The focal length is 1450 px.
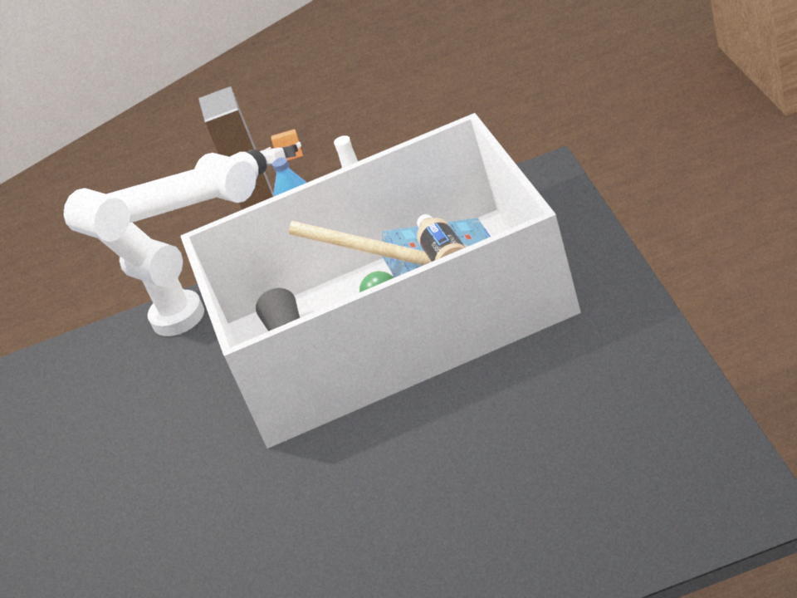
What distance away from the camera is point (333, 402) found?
2504mm

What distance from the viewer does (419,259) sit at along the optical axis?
8.509 feet

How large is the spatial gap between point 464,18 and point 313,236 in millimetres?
3099

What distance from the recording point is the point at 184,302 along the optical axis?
284.5 cm

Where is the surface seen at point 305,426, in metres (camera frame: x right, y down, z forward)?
(-0.160, 0.221, 2.514)

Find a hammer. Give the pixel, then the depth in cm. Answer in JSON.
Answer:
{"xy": [359, 243], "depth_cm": 260.9}

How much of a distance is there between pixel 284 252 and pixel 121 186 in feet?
8.649

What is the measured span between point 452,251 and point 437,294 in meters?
0.088

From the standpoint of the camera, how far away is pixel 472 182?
9.248 feet

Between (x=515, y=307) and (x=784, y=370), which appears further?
(x=784, y=370)

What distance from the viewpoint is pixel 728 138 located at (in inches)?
176.13

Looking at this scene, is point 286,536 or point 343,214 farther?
point 343,214

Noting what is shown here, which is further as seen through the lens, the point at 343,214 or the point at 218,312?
the point at 343,214

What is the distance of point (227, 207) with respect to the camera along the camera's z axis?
4961 millimetres

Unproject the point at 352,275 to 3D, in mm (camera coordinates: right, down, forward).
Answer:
(-90, -46, 2834)

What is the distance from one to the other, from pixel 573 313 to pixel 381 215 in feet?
1.491

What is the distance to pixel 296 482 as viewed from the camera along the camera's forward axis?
7.973 feet

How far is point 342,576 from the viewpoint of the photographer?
223.9cm
